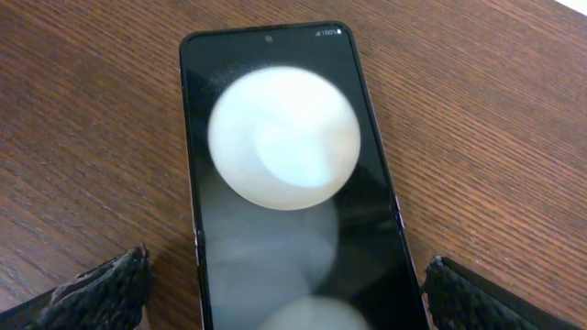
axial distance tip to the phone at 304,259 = 6 mm.
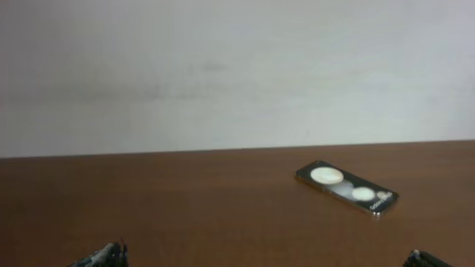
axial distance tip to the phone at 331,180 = 366 mm.
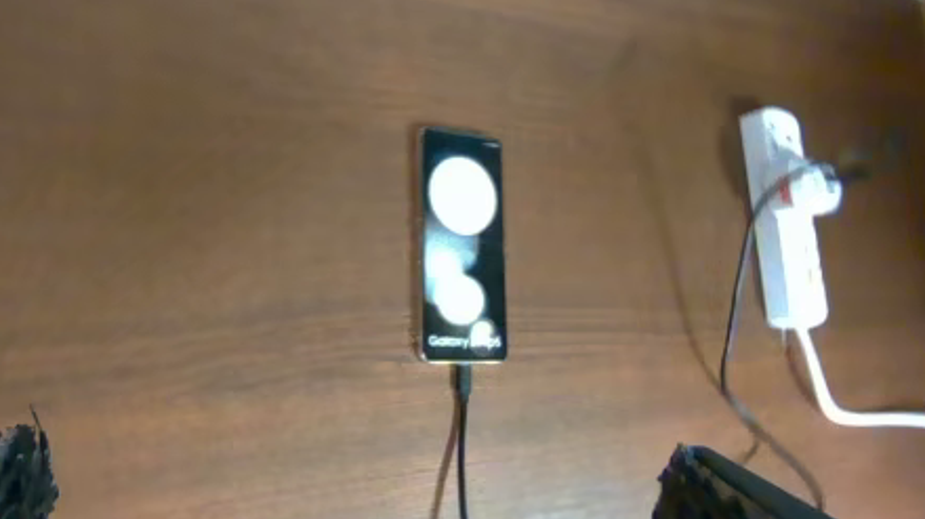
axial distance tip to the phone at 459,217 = 373 mm.
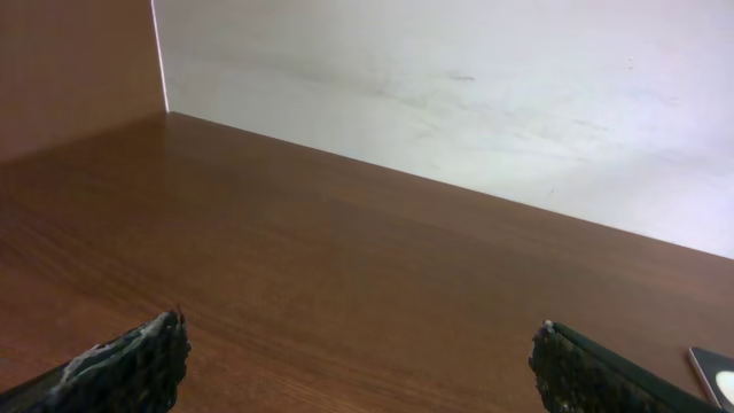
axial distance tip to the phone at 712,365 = 178 mm.
